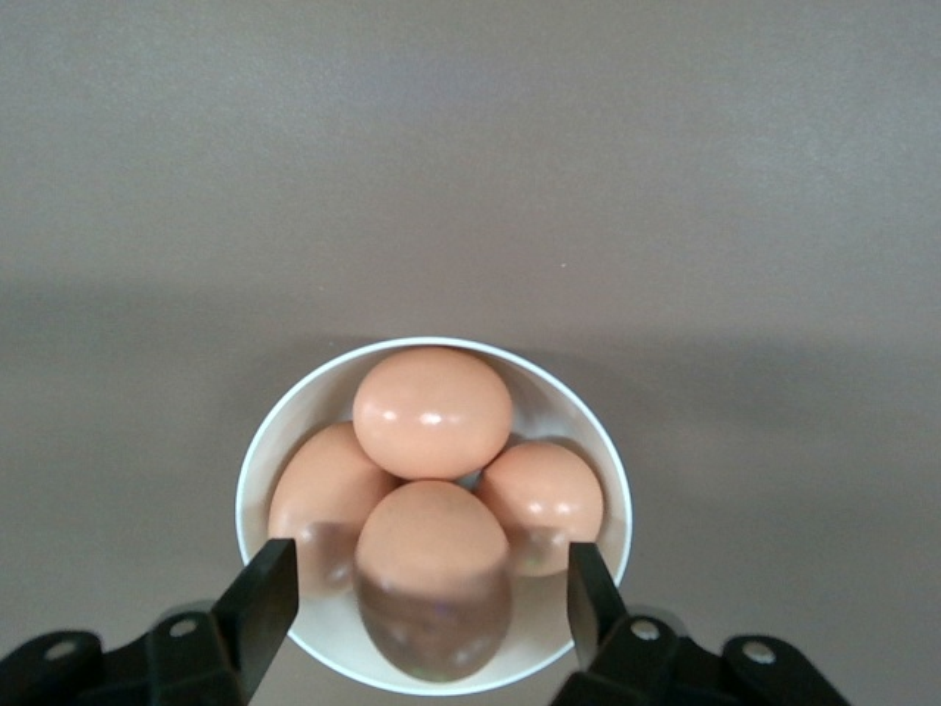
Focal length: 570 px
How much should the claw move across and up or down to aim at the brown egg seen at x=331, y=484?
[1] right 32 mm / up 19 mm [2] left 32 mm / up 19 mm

2

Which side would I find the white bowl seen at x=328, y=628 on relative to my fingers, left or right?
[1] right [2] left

2

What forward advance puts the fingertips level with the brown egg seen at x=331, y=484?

12 mm.

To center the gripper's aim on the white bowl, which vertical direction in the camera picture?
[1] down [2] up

1

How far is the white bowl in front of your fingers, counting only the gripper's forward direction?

19 mm.

